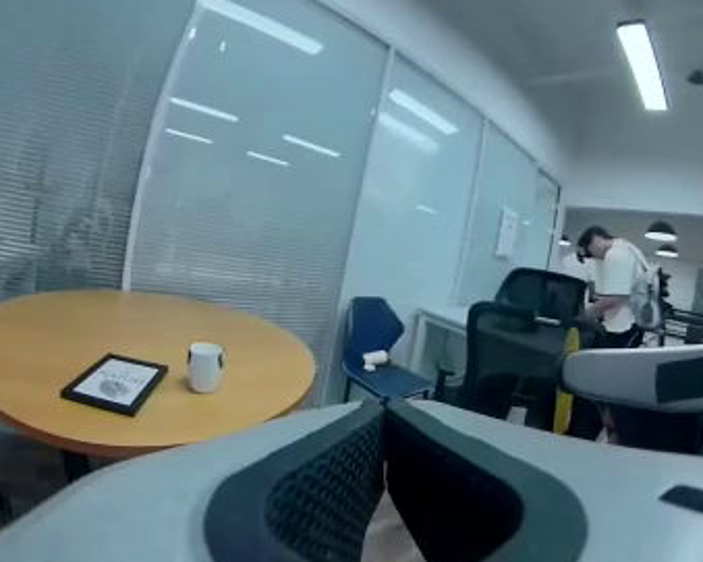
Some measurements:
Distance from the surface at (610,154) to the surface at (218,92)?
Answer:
430 centimeters
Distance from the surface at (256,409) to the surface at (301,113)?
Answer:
136 centimeters
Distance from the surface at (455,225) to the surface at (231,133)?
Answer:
165 centimeters
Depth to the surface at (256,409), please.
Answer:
63 centimeters
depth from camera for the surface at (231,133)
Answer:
127 centimeters
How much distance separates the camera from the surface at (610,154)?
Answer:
300 centimeters
